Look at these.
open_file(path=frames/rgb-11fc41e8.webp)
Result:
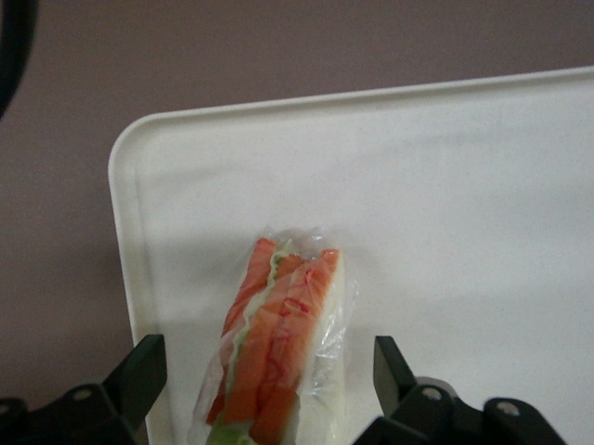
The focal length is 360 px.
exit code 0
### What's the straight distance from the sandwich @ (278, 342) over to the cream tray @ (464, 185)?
14.6 centimetres

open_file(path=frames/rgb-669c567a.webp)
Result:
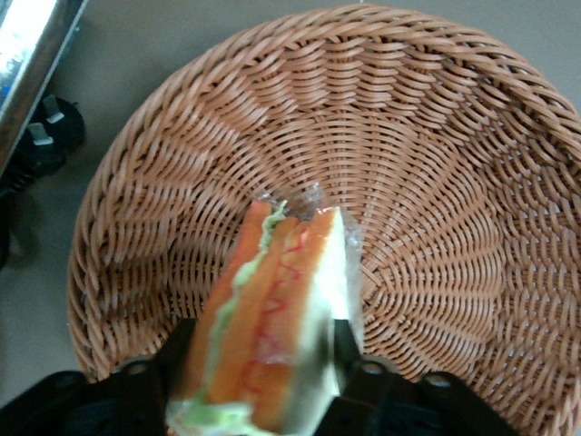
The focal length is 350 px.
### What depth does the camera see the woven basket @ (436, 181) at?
21.5 centimetres

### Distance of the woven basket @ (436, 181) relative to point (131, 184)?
17.3 centimetres

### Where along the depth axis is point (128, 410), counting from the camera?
8.8 centimetres

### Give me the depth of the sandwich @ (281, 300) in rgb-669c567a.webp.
13.8 centimetres

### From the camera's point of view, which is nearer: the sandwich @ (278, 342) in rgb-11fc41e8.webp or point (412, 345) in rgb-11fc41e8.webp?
The sandwich @ (278, 342) in rgb-11fc41e8.webp

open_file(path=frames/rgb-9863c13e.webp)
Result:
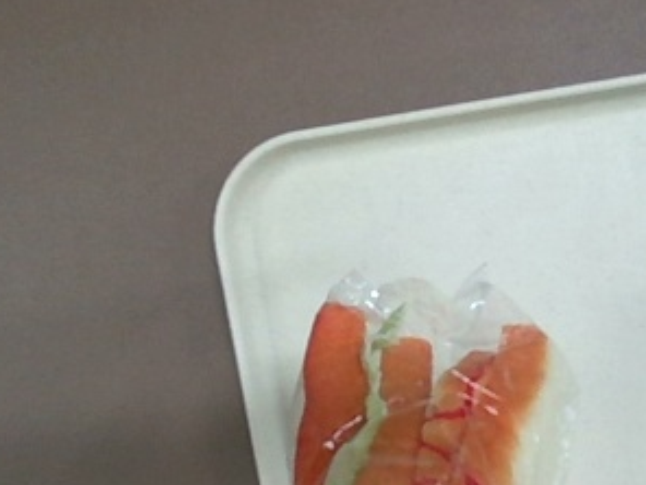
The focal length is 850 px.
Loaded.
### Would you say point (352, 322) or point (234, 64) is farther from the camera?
Point (234, 64)

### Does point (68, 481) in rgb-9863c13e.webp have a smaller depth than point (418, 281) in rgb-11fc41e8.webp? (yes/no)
No

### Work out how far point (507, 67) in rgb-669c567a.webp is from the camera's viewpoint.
17.6 centimetres

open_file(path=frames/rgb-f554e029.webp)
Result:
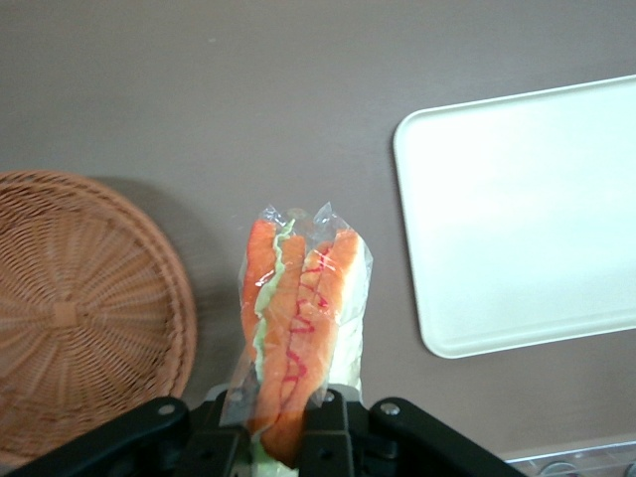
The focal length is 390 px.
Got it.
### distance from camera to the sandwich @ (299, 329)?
12.4 centimetres

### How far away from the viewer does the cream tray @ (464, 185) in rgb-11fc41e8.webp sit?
21.7 centimetres

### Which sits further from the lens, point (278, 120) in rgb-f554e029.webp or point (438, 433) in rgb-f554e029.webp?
Point (278, 120) in rgb-f554e029.webp

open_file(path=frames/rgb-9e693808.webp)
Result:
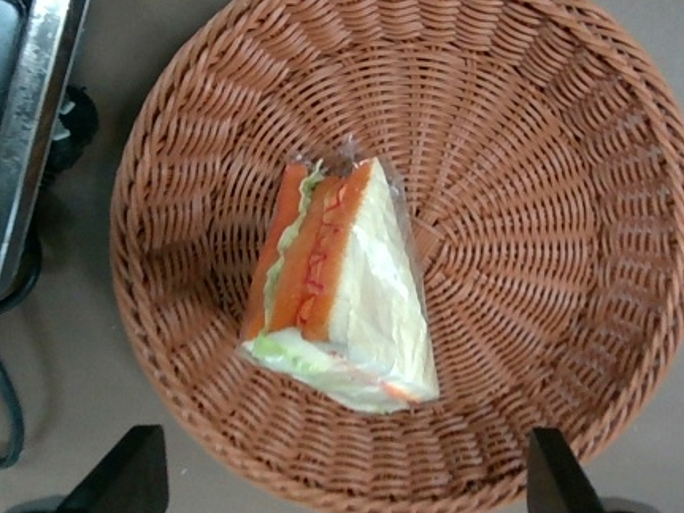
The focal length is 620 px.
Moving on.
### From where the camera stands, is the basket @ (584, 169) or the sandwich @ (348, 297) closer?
The sandwich

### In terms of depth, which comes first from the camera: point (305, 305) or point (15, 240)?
Point (305, 305)

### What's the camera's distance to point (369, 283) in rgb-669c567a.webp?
21.9 centimetres

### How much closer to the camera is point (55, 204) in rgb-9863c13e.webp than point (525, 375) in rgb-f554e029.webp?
10.0 centimetres

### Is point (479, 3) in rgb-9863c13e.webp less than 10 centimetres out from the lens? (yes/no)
No

